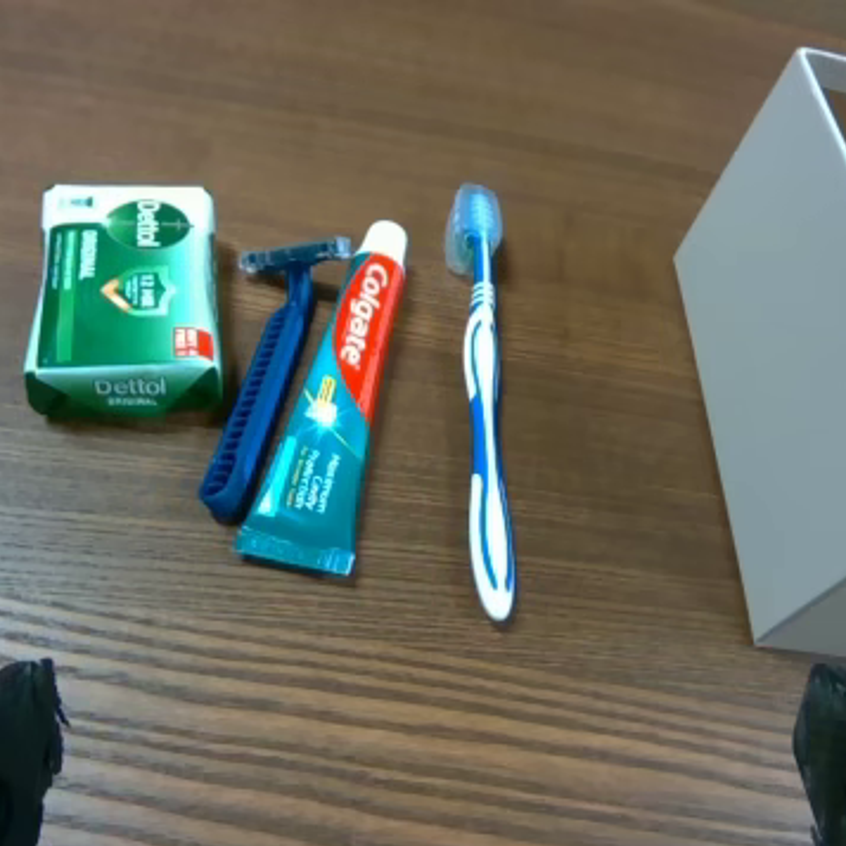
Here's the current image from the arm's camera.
From the camera's view, which of the two is not the rightmost: the toothpaste tube or the green-and-white soap packet at [124, 302]? -> the green-and-white soap packet
If someone pokes the left side of the green-and-white soap packet at [124, 302] from the camera's perspective, does it slide closer or farther with respect to the toothpaste tube? -> closer
